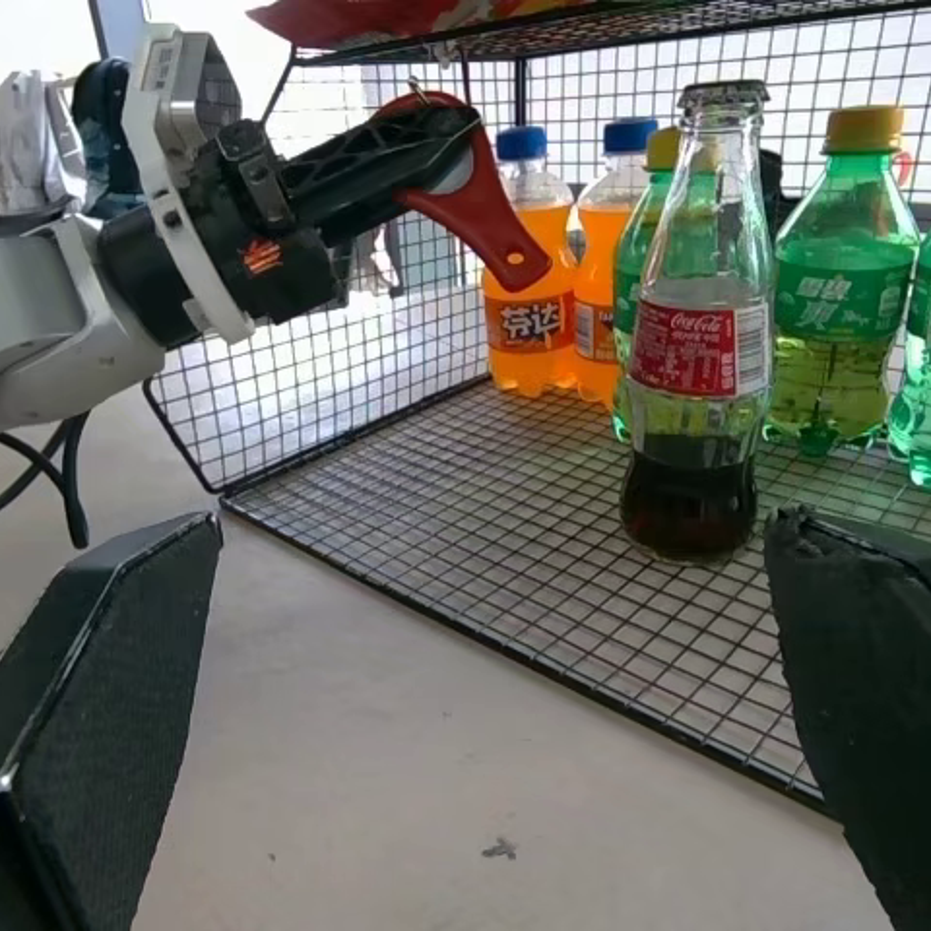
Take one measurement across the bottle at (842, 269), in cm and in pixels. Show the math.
True size ~ 15.8 cm
Edge pixels: (807, 454), (874, 108)
Size in pixels = sqrt((874 - 807)**2 + (454 - 108)**2) = 352 px
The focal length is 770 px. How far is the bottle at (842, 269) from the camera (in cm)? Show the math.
Distance = focal length * true size / size in pixels = 770 * 15.8 / 352 = 34.6 cm
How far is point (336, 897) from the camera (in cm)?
19.9
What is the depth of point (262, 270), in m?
0.256
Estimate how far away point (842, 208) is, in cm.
33.7
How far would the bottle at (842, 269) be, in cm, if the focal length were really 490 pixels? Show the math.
Distance = focal length * true size / size in pixels = 490 * 15.8 / 352 = 22.0 cm
